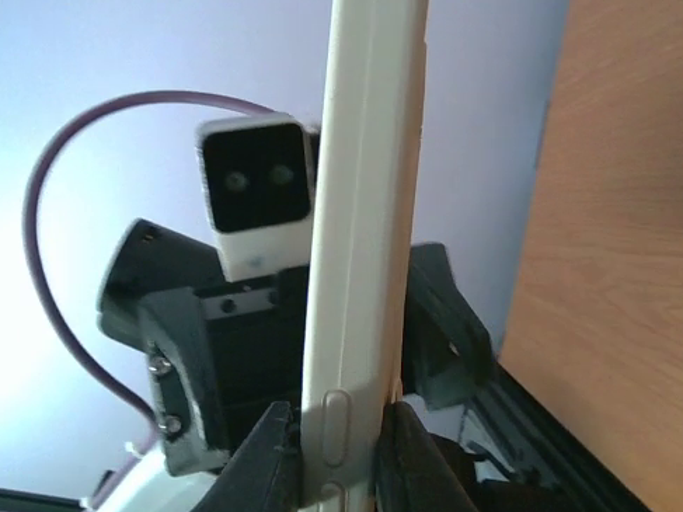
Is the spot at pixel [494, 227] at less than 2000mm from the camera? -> Yes
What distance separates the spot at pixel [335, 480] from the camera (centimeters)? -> 7.8cm
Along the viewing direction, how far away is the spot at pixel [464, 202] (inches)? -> 27.7in
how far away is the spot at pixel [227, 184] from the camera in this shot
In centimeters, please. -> 18.8cm
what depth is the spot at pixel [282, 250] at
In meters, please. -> 0.201m
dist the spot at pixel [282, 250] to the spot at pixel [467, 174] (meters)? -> 0.539m
